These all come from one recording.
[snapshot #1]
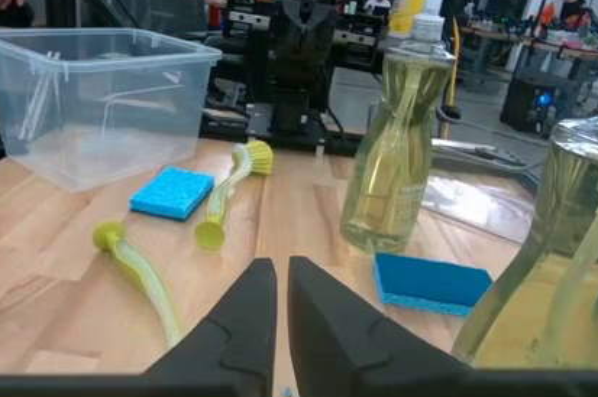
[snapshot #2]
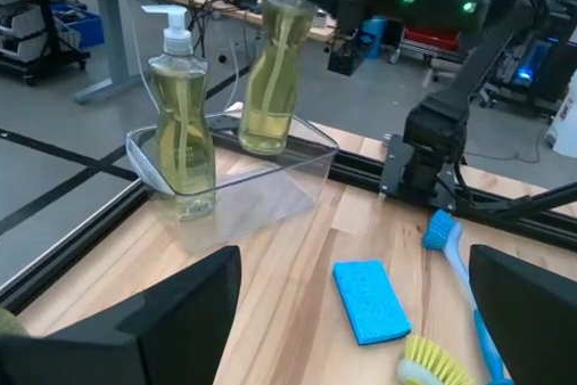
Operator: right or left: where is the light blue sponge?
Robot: right
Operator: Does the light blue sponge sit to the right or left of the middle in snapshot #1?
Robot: left
